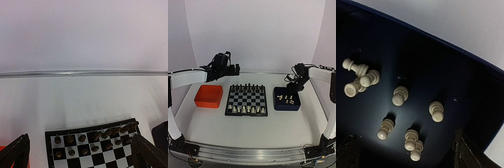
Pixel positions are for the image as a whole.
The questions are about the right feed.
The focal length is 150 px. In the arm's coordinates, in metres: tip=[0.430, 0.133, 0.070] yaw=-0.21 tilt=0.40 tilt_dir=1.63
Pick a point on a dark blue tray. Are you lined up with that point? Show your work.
Dark blue tray: at (444, 61)
Going straight down, the gripper lands at: (412, 107)
Offset right in the picture ≈ 0.035 m
Offset up in the picture ≈ 0.051 m
Picture right, in the arm's axes = (cos(yaw), sin(yaw)) = (cos(-0.21), sin(-0.21)) = (0.978, -0.208)
Picture up, in the arm's axes = (-sin(yaw), cos(yaw)) = (0.208, 0.978)
Move = offset right × picture right + offset up × picture up = 0.035 × (0.978, -0.208) + 0.051 × (0.208, 0.978) = (0.045, 0.043) m
Goal = tip + move = (0.430, 0.133) + (0.045, 0.043) = (0.475, 0.176) m
Length of the move = √(0.045² + 0.043²) = 0.062 m
Lined up (within 0.02 m)? 0.062 ≥ 0.02, so no
